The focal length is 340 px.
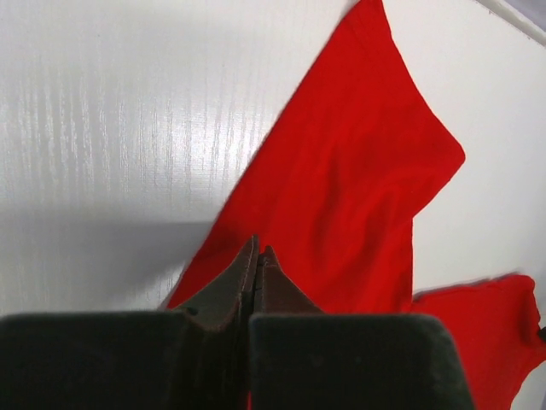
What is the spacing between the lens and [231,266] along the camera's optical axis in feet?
0.368

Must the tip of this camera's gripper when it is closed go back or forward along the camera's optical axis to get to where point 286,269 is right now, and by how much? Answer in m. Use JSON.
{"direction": "forward", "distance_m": 0.026}

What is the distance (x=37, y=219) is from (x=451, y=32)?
0.246 m

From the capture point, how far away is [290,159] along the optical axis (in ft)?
0.530

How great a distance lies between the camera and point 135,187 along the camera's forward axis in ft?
0.415

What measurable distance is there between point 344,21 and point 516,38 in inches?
7.34

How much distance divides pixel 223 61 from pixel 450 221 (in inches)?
8.68

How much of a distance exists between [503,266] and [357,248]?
25.2 cm

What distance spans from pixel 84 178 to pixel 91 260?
0.031m

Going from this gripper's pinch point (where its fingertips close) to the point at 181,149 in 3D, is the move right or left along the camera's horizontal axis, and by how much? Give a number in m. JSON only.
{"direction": "left", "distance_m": 0.031}

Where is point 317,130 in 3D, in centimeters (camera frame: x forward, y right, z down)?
(16.6, 2.1, -3.9)

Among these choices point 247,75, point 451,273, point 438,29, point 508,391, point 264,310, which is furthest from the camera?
point 508,391

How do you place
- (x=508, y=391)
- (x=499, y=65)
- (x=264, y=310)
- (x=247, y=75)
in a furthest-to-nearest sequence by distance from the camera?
(x=508, y=391), (x=499, y=65), (x=247, y=75), (x=264, y=310)

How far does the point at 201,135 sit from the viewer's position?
136 millimetres

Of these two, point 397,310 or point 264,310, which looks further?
point 397,310

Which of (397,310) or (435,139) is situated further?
(397,310)

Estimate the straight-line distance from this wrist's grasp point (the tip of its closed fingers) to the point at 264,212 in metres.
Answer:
0.021

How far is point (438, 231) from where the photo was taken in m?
0.258

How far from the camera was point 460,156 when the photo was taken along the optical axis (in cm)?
22.1

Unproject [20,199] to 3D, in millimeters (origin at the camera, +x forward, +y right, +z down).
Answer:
(107, -83, -3)

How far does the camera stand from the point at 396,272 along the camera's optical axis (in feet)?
0.762

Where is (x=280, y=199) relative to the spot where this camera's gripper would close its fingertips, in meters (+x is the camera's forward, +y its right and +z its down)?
(0.014, 0.009, -0.023)

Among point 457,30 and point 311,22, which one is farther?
point 457,30

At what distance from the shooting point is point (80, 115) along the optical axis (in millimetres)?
111

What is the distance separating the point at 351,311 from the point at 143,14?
0.596ft

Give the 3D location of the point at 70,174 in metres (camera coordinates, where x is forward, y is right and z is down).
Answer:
(0.114, -0.070, -0.012)

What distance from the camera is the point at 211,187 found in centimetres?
14.4
